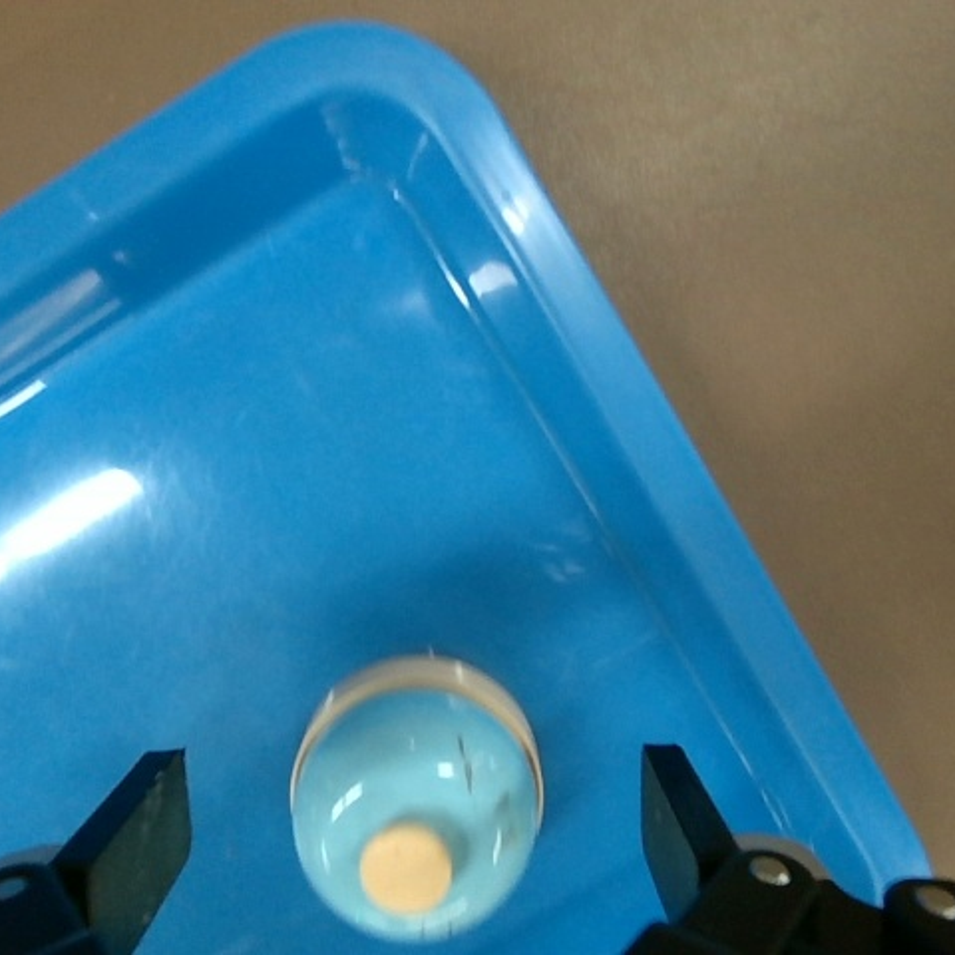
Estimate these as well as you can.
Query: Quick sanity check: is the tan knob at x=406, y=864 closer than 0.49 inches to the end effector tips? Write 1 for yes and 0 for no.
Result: 0
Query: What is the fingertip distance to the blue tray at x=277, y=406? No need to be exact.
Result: 9 centimeters
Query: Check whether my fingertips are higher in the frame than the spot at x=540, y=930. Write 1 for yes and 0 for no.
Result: 1
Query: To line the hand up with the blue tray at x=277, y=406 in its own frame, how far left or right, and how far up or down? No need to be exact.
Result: left: 4 centimeters, then up: 7 centimeters
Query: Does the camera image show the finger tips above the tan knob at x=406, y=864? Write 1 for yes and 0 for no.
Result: 1
